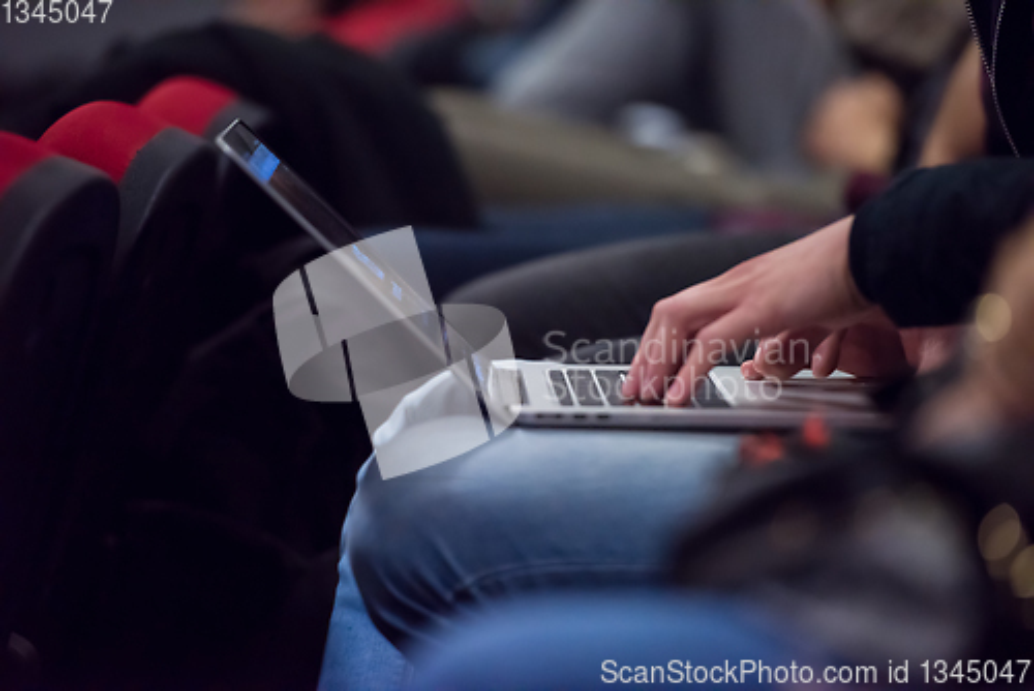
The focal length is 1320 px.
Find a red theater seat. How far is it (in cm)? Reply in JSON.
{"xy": [143, 255], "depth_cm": 83.6}
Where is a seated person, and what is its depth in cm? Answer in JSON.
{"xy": [582, 470], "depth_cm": 76.9}
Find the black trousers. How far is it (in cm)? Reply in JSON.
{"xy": [602, 288], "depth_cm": 104.4}
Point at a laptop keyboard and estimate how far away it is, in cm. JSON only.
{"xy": [611, 389], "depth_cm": 82.4}
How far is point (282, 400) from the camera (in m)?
1.04
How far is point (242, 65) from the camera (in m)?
1.32
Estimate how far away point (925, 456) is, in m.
0.66
